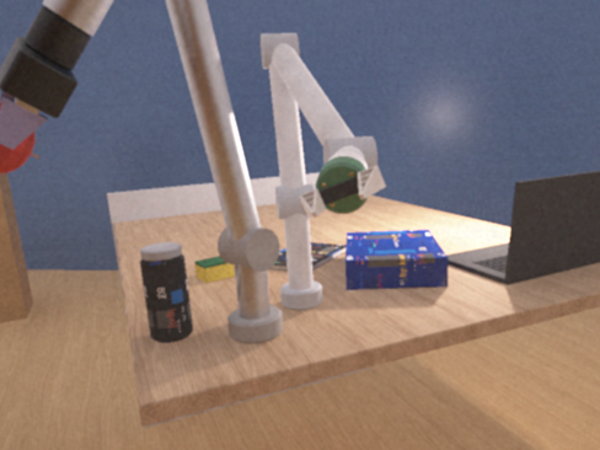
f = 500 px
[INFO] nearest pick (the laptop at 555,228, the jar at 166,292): jar
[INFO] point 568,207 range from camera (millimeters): 985
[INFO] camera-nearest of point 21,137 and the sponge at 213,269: point 21,137
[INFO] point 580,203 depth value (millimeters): 997
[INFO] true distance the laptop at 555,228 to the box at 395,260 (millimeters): 326
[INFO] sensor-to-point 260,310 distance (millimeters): 799
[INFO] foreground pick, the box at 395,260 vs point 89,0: point 89,0
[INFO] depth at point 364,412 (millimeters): 2112
